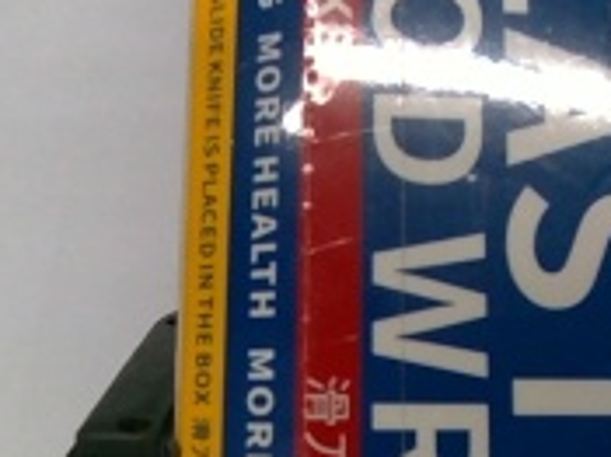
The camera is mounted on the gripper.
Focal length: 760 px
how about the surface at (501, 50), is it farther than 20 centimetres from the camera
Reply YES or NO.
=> NO
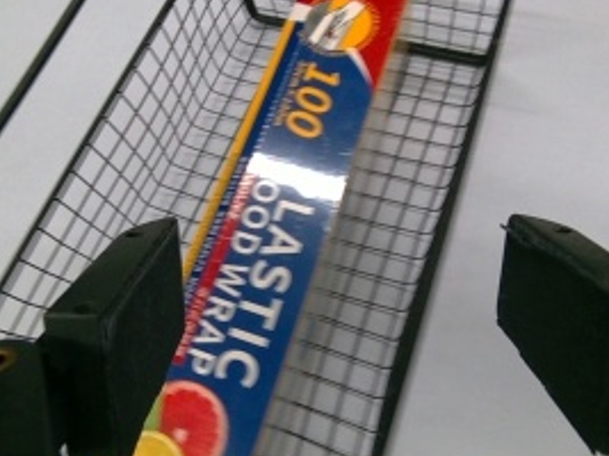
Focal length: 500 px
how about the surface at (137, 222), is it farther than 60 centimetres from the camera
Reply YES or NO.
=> NO
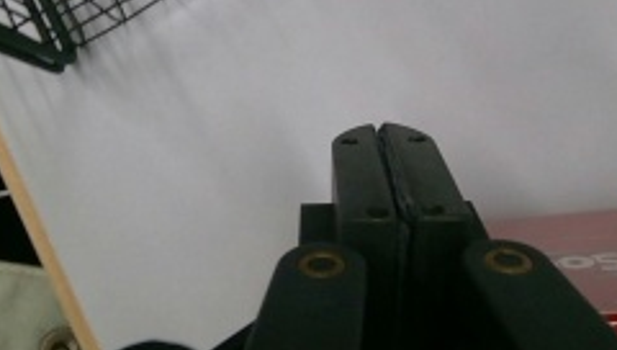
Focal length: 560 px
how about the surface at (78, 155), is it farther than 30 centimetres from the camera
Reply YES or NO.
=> NO
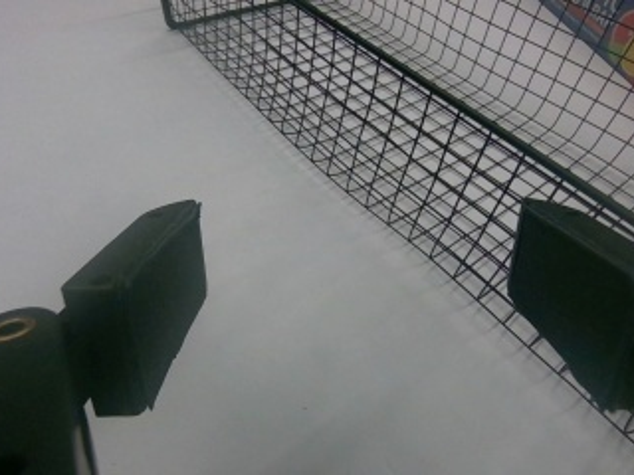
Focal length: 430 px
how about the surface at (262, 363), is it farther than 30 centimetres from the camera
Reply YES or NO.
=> NO
